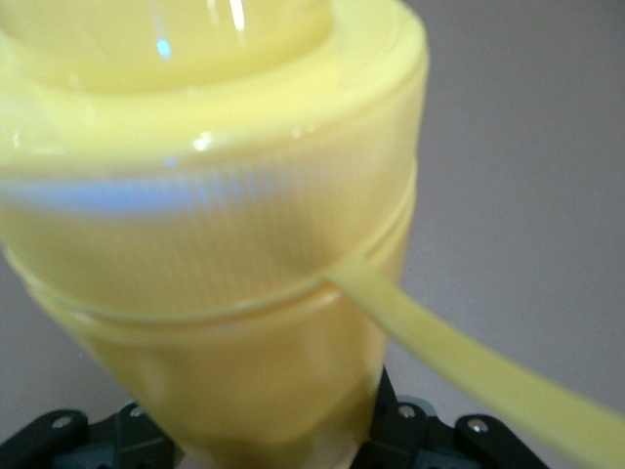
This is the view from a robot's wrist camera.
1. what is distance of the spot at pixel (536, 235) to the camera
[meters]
0.301
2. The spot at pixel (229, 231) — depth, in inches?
3.2
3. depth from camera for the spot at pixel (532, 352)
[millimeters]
281
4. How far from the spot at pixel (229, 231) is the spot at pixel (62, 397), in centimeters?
34.3
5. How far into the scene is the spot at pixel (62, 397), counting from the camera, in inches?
12.7
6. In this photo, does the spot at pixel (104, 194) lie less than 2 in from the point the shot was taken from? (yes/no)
No.
